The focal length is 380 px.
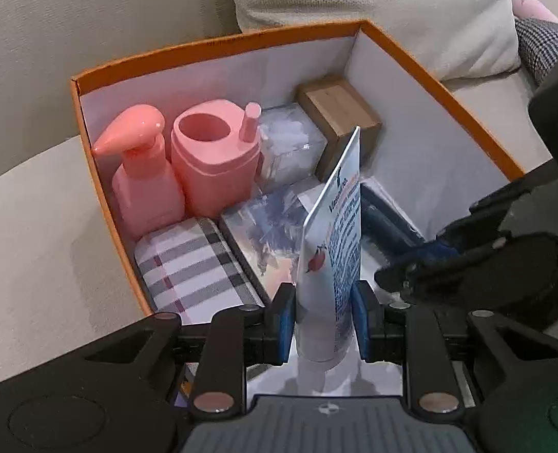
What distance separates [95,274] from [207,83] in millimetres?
149

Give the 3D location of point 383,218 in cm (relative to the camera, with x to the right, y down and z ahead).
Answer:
(7.5, -0.6, 27.2)

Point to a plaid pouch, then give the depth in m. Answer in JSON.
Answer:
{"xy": [195, 267], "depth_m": 0.233}

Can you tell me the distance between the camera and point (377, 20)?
0.316m

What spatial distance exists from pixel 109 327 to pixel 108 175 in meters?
0.096

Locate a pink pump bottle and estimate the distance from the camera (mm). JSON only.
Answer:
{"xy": [143, 175], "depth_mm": 206}

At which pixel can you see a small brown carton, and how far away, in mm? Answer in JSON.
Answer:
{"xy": [341, 113], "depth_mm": 277}

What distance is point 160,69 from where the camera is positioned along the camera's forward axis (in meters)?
0.204

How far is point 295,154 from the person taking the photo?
27.4 centimetres

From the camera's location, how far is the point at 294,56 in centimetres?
25.8

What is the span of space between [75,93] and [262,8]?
206 mm

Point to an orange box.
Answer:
(434, 77)

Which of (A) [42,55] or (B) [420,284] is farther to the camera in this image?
(A) [42,55]

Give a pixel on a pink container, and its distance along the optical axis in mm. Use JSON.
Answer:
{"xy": [216, 157], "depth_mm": 219}

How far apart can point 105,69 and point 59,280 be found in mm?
147

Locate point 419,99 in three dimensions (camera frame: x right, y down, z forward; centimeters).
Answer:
(9.7, -8.9, 24.8)

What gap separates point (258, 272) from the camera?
0.238 meters

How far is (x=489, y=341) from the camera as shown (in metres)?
0.073

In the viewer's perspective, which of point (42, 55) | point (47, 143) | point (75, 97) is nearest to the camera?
point (75, 97)

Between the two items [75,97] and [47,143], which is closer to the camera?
[75,97]

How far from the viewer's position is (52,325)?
222 mm

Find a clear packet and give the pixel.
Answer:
[289, 143]

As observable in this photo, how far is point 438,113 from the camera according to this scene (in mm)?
240
